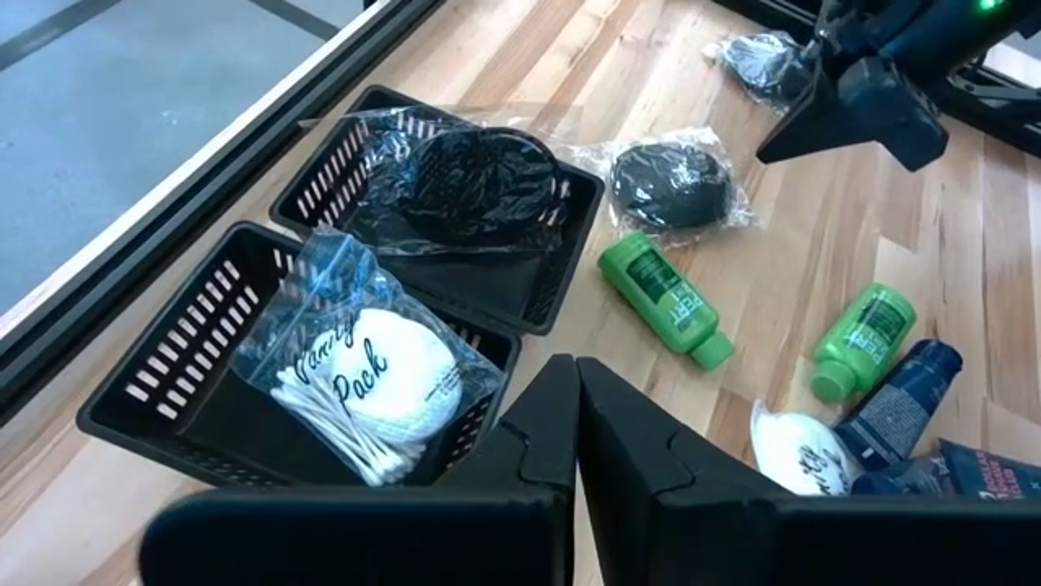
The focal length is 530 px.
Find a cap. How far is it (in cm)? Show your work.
Position in the image: (833, 381)
Edges: (823, 400), (842, 363)
Span in pixels = √((842 - 823)² + (400 - 363)²) = 42 px
Physical span ≈ 2.7 cm
Distance = focal length · physical span / span in pixels = 530 · 2.7 / 42 = 34.1 cm
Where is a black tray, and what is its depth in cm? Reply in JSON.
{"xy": [511, 287], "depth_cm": 32.8}
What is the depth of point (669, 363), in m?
0.330
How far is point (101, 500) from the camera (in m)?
0.239
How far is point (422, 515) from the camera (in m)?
0.034
